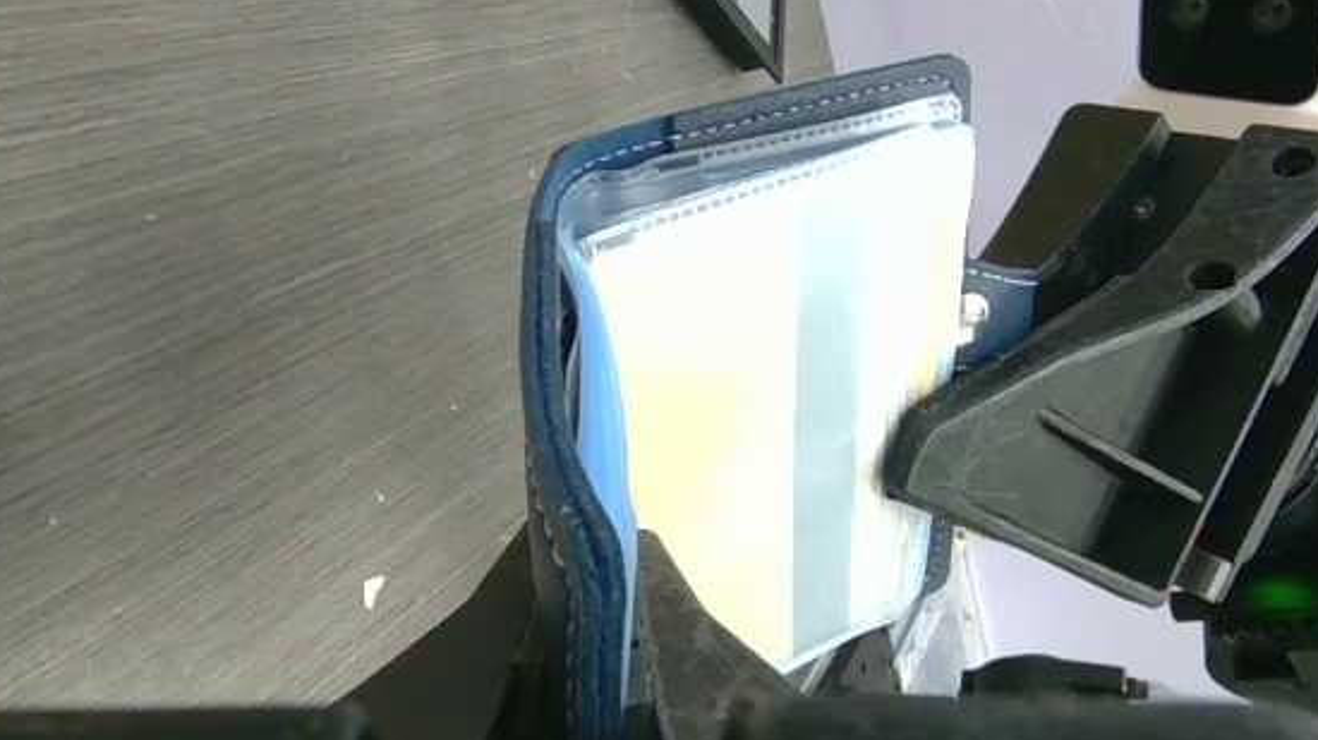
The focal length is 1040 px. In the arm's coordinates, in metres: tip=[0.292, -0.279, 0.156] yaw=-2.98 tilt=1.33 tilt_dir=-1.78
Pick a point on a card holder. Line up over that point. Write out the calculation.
Card holder: at (772, 386)
Going straight down, the gripper lands at: (60, 590)
Error right in the picture ≈ 0.015 m
Error up in the picture ≈ 0.022 m
Picture right, in the arm's axes = (cos(yaw), sin(yaw)) = (cos(-2.98), sin(-2.98)) = (-0.987, -0.161)
Picture up, in the arm's axes = (-sin(yaw), cos(yaw)) = (0.161, -0.987)
Move = error right · picture right + error up · picture up = 0.015 · (-0.987, -0.161) + 0.022 · (0.161, -0.987) = (-0.011, -0.024) m
New position = tip + move = (0.292, -0.279) + (-0.011, -0.024) = (0.281, -0.303) m
Distance to move = √((-0.011)² + (-0.024)²) = 0.026 m
Lined up to begin with (within 0.02 m)? 0.026 ≥ 0.02, so no
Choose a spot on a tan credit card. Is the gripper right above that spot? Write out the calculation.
Tan credit card: at (712, 446)
Going straight down, the gripper lands at: (60, 590)
Error right in the picture ≈ 0.010 m
Error up in the picture ≈ 0.013 m
Picture right, in the arm's axes = (cos(yaw), sin(yaw)) = (cos(-2.98), sin(-2.98)) = (-0.987, -0.161)
Picture up, in the arm's axes = (-sin(yaw), cos(yaw)) = (0.161, -0.987)
Move = error right · picture right + error up · picture up = 0.010 · (-0.987, -0.161) + 0.013 · (0.161, -0.987) = (-0.008, -0.014) m
New position = tip + move = (0.292, -0.279) + (-0.008, -0.014) = (0.284, -0.293) m
Distance to move = √((-0.008)² + (-0.014)²) = 0.016 m
Lined up (within 0.02 m)? 0.016 < 0.02, so yes
